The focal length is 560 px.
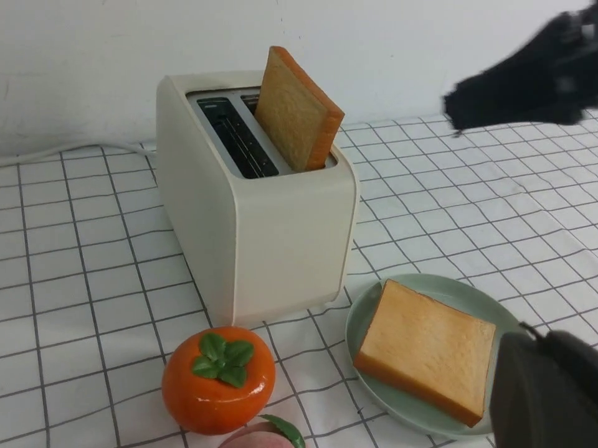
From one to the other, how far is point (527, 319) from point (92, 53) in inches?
22.13

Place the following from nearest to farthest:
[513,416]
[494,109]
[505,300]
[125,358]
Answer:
[513,416], [494,109], [125,358], [505,300]

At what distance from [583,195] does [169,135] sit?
0.583 m

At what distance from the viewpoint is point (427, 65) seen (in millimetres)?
838

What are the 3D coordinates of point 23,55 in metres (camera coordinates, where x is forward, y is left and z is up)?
(0.627, 0.299, 0.183)

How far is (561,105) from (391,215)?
0.415 metres

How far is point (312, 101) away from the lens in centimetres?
43.1

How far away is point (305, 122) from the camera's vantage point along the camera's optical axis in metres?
0.439

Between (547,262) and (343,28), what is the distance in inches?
15.58

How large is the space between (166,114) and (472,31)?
516 mm

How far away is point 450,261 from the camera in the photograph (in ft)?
2.087

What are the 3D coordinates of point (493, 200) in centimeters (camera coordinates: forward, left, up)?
(74.5, -26.0, 3.2)

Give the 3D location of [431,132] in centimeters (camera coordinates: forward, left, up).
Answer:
(86.6, -20.5, 14.1)

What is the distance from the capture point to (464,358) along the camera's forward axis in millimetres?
478

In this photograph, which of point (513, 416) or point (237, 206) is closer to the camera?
point (513, 416)

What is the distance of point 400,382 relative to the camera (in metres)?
0.467

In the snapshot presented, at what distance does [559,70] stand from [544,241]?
0.465 m

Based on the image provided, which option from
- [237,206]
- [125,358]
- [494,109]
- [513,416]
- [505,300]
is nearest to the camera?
[513,416]

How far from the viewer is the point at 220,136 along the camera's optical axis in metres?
0.506

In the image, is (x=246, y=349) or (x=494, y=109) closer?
(x=494, y=109)

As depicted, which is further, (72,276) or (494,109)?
(72,276)

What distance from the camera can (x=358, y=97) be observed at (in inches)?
32.73

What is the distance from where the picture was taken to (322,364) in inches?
19.83
